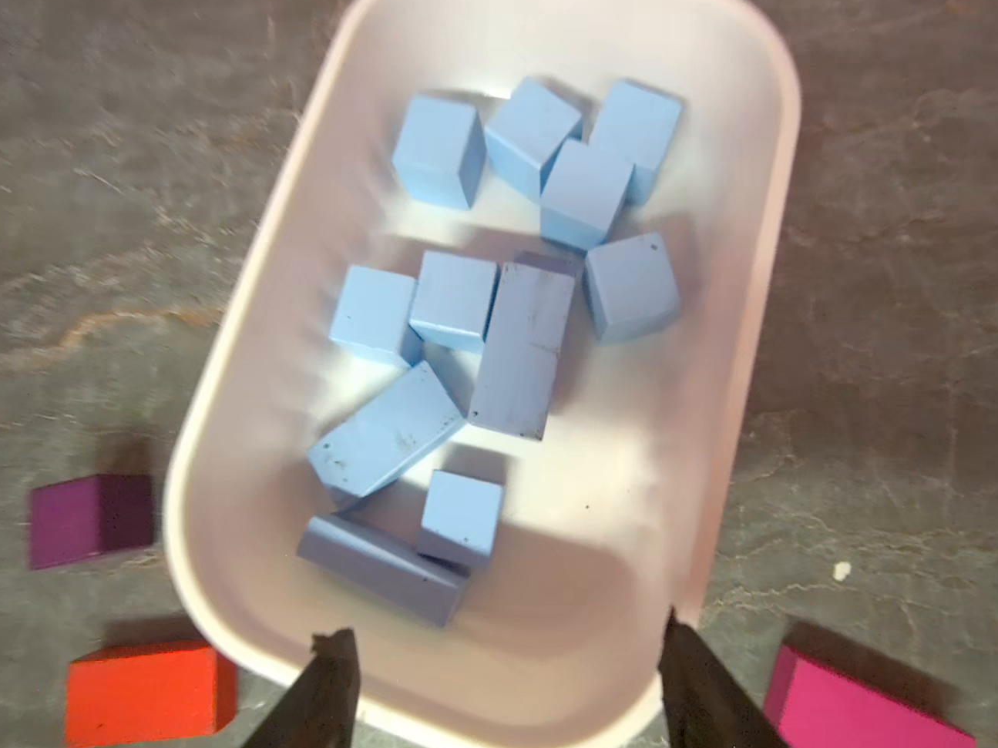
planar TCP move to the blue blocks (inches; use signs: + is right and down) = (-0.8, -0.8)
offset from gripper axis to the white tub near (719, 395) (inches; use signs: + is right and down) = (2.5, -0.4)
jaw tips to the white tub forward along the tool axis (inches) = 3.0
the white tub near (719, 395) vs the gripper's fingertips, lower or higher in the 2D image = higher
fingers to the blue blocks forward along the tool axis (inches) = 5.1
